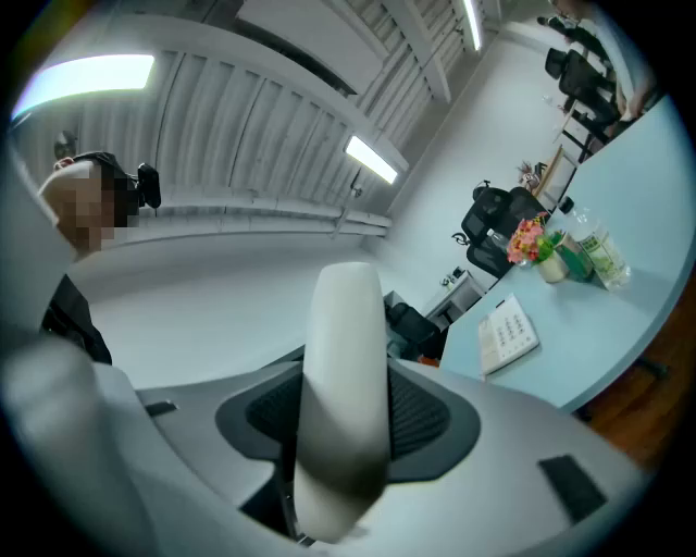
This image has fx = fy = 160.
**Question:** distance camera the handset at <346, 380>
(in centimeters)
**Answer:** 7.5

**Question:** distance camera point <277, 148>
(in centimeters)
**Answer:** 150.4

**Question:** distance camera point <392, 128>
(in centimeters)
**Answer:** 225.1

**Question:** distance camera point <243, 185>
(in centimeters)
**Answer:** 153.0

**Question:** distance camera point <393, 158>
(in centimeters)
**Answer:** 245.4

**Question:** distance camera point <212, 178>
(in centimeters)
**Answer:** 124.2

